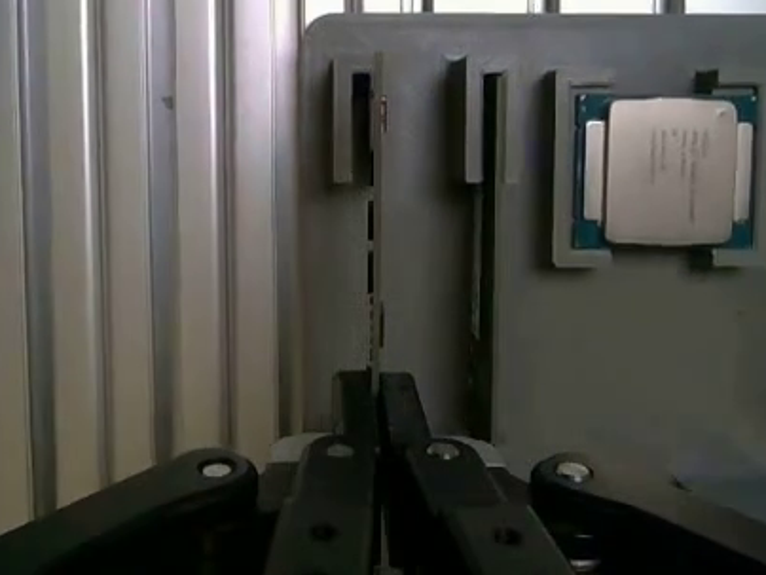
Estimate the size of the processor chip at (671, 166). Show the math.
Actual span ≈ 4.2 cm
Opposite edges: (671, 99), (671, 245)
Span in pixels = 245 - 99 = 146 px
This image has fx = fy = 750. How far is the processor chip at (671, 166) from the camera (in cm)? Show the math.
Distance = focal length · actual span / span in pixels = 750 · 4.2 / 146 = 21.6 cm
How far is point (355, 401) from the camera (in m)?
0.131
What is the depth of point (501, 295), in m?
0.225
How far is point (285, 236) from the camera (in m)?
0.237
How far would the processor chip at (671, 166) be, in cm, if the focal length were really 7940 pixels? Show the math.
Distance = focal length · actual span / span in pixels = 7940 · 4.2 / 146 = 228.4 cm
